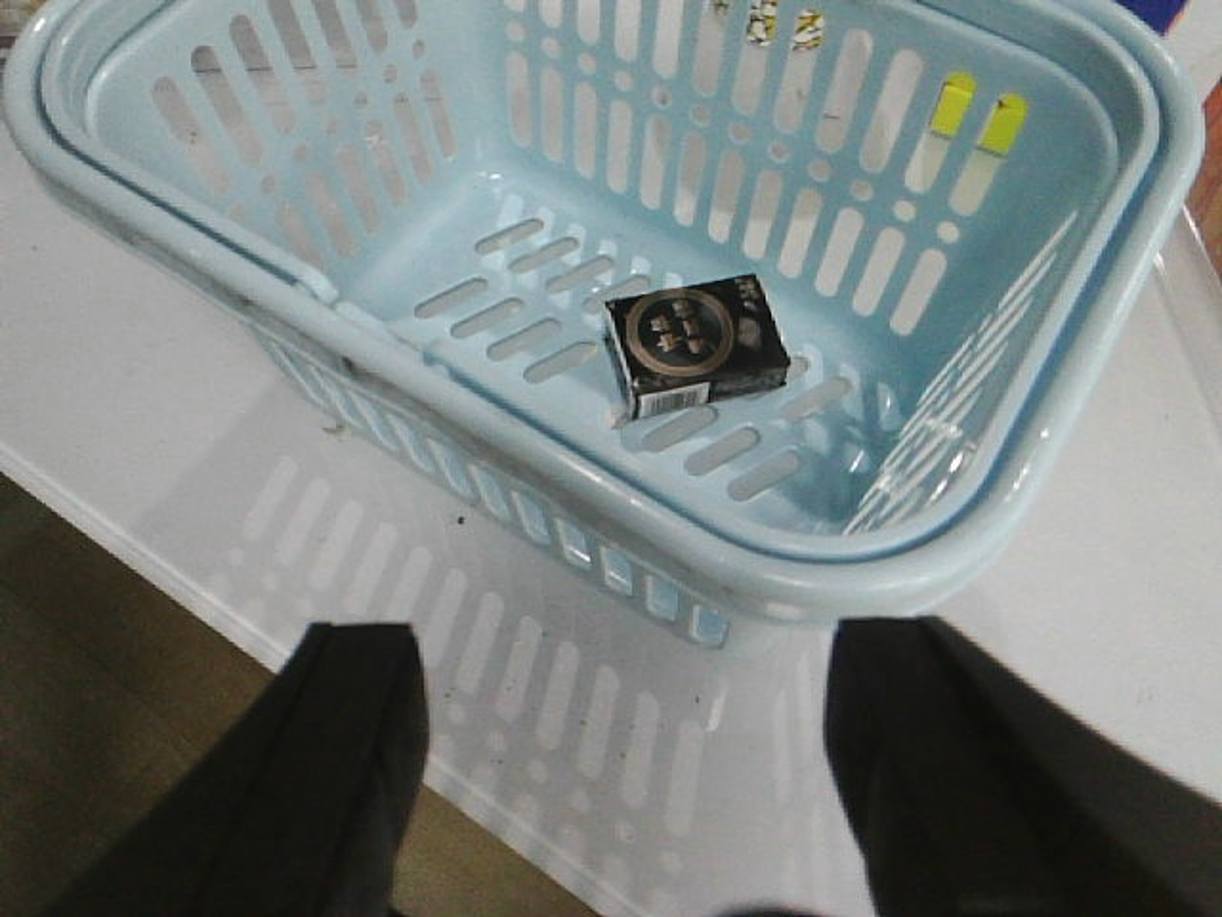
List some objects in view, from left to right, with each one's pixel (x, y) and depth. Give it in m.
1. small black box: [688, 346]; 0.413 m
2. light blue plastic basket: [951, 214]; 0.362 m

